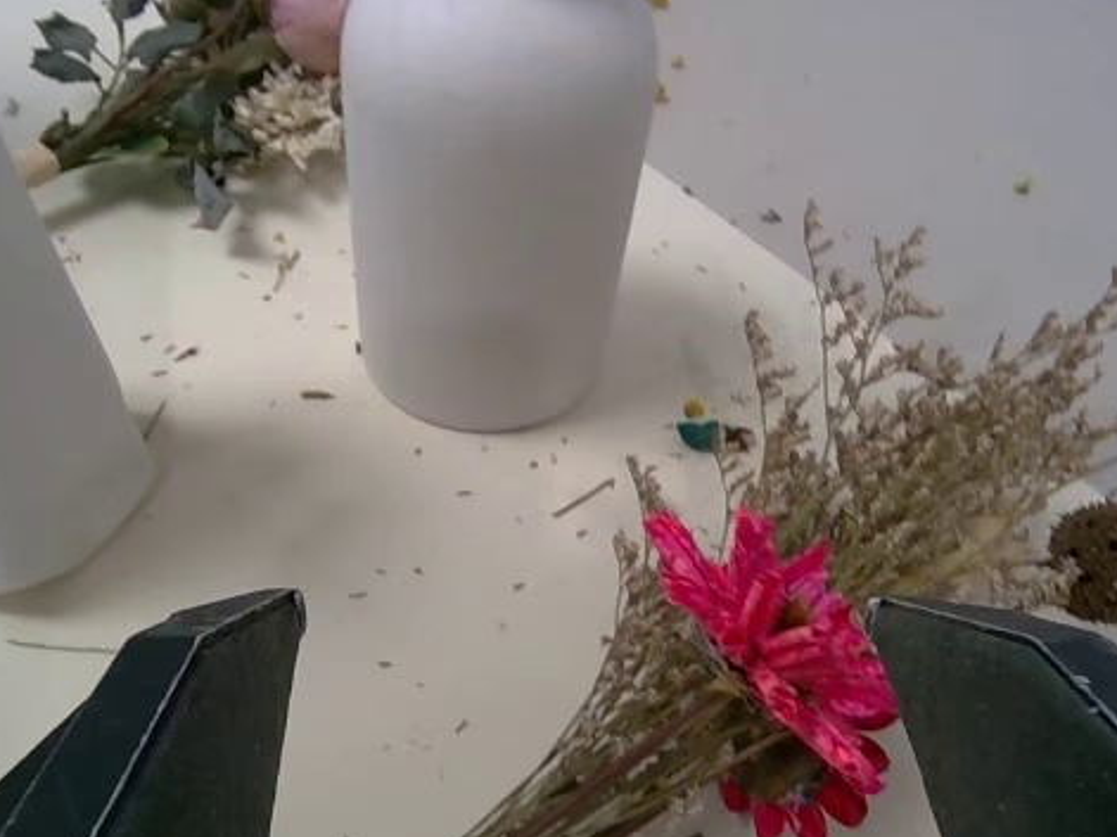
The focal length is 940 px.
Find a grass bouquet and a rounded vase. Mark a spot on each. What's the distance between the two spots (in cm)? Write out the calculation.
Grass bouquet: pixel (802, 603), depth ≈ 20.2 cm
Rounded vase: pixel (494, 176), depth ≈ 23.5 cm
Offset in the image plane ≈ 12.5 cm
Depth offset = 23.5 - 20.2 = 3.3 cm
Total distance = √(offset in the image plane² + depth offset²) = √(12.5² + 3.3²) = 12.9 cm
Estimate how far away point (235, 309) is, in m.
0.33
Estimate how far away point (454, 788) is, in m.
0.22
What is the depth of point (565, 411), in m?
0.31
